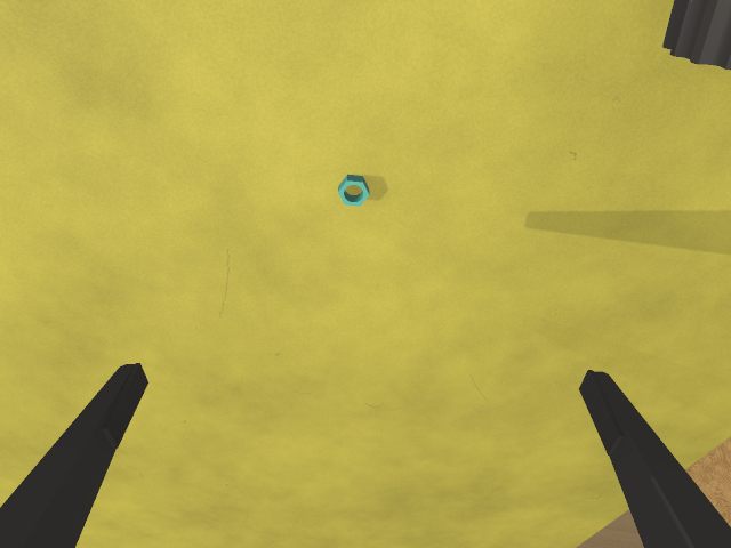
Between point (144, 514) and point (730, 170), the more distant from the lens is point (144, 514).
Between the nut at (350, 198) and point (308, 277), the one lying at greater depth is point (308, 277).
Looking through the camera, point (592, 308) is about 20.4 centimetres away.
Taking depth into account, point (717, 210) and the nut at (350, 198) are 13.8 centimetres apart.
Looking through the camera, point (717, 210) is about 17.3 centimetres away.
Weighing point (42, 193) against point (78, 333) for camera distance, the nearer is point (42, 193).
